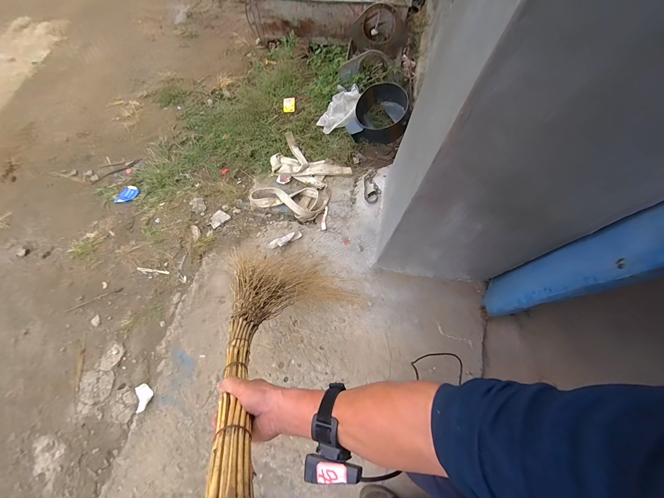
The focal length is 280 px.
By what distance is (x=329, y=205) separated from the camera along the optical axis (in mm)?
1483

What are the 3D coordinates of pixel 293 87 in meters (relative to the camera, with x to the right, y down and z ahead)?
(-0.232, -0.986, 1.726)

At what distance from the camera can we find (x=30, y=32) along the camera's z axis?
180.7 centimetres

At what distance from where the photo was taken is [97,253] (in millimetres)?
1375

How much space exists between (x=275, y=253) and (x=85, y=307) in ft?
2.881

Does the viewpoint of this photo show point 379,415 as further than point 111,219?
No

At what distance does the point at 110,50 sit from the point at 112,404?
2066 mm

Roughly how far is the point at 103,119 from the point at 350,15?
156.8 centimetres

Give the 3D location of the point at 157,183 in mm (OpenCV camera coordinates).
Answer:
(-941, -357, 1527)

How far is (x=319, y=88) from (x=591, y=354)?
6.608 ft

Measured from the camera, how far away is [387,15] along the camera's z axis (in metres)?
1.663

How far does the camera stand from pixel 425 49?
176.9 centimetres

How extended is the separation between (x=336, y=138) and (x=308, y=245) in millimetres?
702

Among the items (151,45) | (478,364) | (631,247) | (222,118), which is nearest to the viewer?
(631,247)

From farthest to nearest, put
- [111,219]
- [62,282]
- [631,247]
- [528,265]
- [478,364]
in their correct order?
[111,219], [62,282], [478,364], [528,265], [631,247]

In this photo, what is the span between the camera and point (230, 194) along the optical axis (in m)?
1.494

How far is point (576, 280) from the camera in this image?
76.7 cm

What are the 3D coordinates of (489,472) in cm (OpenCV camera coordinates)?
(12.2, 17.3, 21.9)

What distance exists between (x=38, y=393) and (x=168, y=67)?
1.858m

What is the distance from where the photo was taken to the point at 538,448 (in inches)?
7.75

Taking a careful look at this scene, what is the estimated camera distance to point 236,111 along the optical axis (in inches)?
66.23

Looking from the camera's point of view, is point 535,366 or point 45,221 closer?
point 535,366

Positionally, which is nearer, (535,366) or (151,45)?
(535,366)
